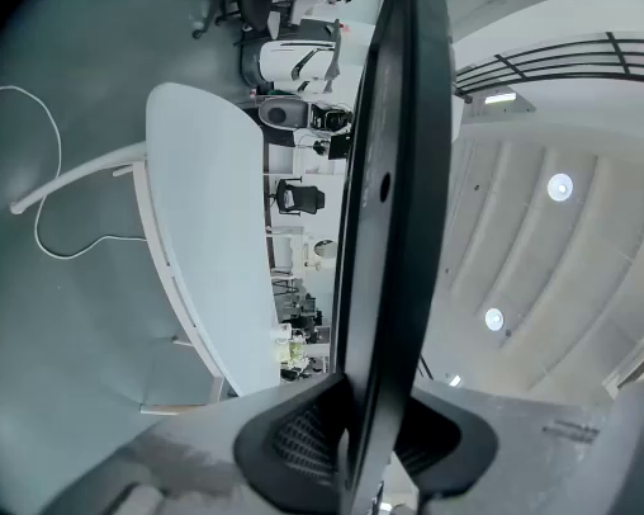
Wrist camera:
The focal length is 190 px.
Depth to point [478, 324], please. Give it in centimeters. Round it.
Approximately 451 centimeters
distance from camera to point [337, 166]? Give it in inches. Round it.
Approximately 127 inches
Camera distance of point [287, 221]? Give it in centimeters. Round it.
Approximately 371 centimeters
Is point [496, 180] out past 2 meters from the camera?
Yes
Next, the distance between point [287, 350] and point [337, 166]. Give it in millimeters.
Approximately 3112 millimeters
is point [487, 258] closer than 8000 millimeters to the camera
Yes
